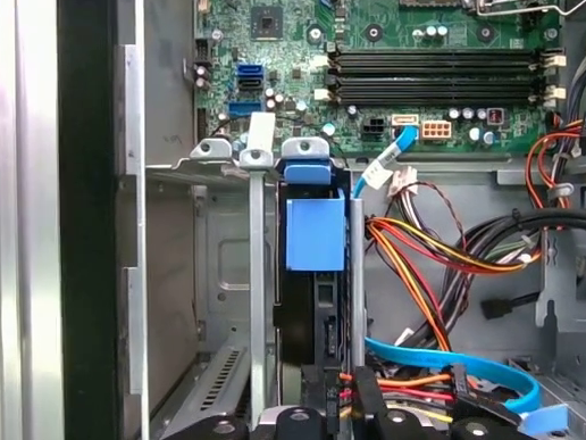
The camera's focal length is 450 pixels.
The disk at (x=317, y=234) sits 16 cm from the camera.
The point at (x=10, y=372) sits 34 cm from the camera.
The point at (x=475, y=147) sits 30 cm from the camera.
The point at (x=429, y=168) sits 31 cm from the camera.
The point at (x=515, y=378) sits 17 cm from the camera.
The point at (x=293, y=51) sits 30 cm from the camera.
